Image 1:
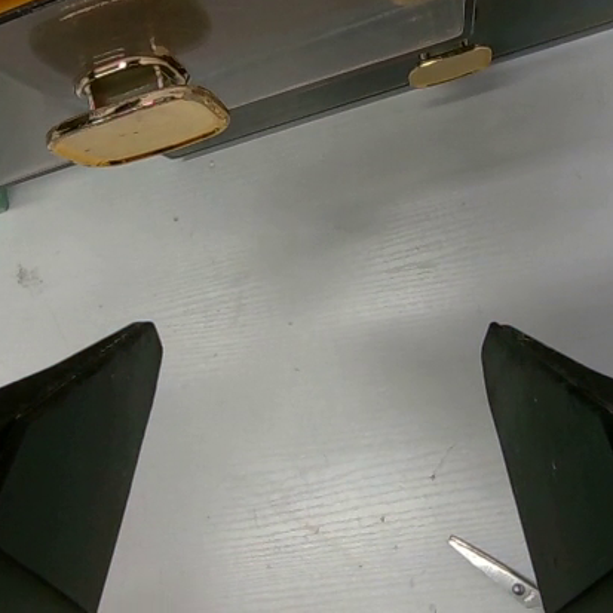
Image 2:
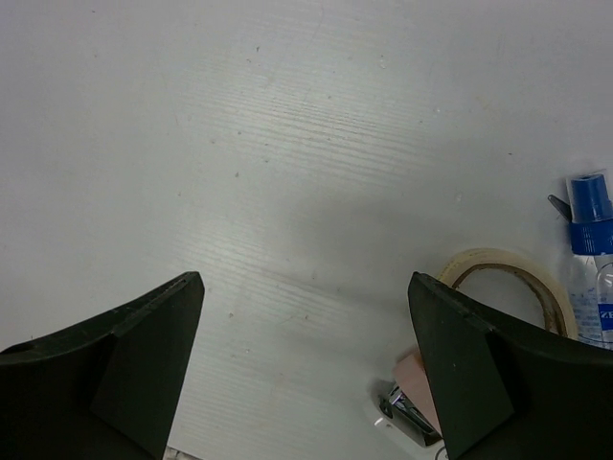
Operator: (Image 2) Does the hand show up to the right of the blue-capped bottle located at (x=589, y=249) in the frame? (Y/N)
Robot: N
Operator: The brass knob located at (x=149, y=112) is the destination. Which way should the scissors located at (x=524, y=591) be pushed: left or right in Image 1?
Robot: left
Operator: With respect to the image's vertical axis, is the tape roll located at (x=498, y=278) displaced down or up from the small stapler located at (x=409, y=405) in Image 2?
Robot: up
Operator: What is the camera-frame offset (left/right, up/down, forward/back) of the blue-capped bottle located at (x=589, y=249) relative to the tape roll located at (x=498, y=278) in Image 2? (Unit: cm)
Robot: 3.0 centimeters to the right, 1.8 centimeters up, 2.8 centimeters back
